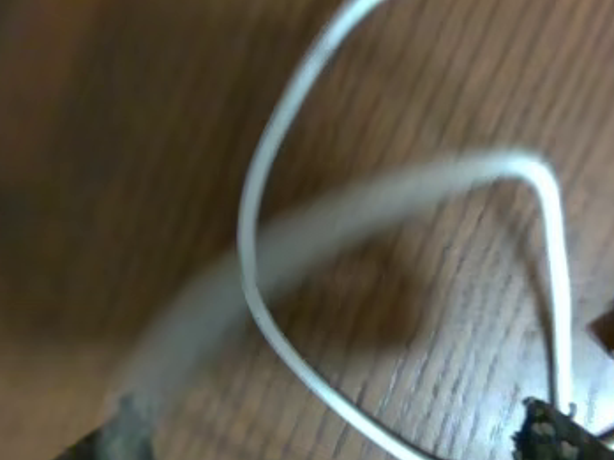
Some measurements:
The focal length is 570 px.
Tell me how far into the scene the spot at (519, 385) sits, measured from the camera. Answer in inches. About 4.8 inches
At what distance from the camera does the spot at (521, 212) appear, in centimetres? About 11.8 centimetres
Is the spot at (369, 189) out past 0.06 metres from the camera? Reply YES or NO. YES
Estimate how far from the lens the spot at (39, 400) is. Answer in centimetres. About 12.8 centimetres
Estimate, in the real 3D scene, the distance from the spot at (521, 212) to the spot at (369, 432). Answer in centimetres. About 5.8 centimetres
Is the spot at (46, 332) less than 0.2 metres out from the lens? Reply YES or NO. YES
